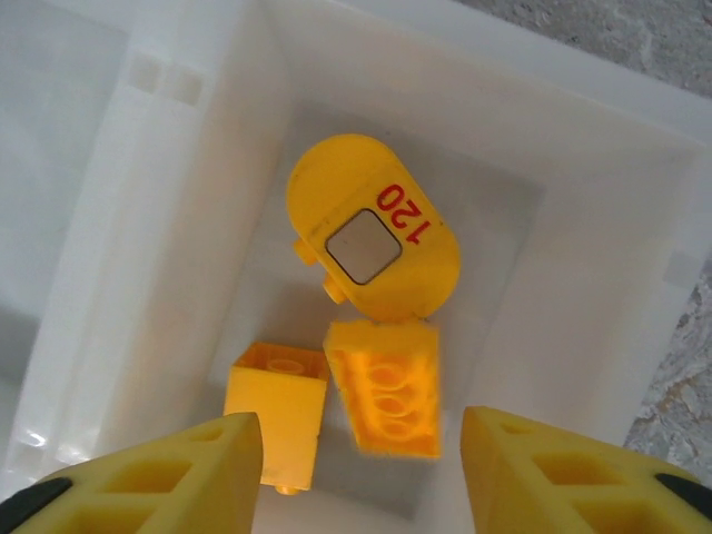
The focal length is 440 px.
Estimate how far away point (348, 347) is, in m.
0.129
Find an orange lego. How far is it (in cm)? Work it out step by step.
Position in the image: (278, 383)
Opposite edges: (261, 482), (284, 346)
Apparent span = sqrt((284 - 261)^2 + (482 - 346)^2) = 138 px
Actual span ≈ 4.6 cm
Depth = focal length * actual span / apparent span = 440 * 4.6 / 138 = 14.7 cm
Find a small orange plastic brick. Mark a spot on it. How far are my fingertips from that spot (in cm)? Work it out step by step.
Where the fingertips would meet: at (362, 431), depth ≈ 9.3 cm
Small orange plastic brick: at (384, 364), depth ≈ 12.7 cm
Ahead = object depth - fingertip depth = 12.7 - 9.3 = 3.4 cm
Right of the fingertips ≈ 0.7 cm
Down from the fingertips ≈ -0.7 cm
Straight-line distance = sqrt(ahead^2 + right^2 + down^2) = sqrt(3.4^2 + 0.7^2 + (-0.7)^2) = 3.5 cm
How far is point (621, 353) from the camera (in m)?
0.094
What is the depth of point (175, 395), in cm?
13.5
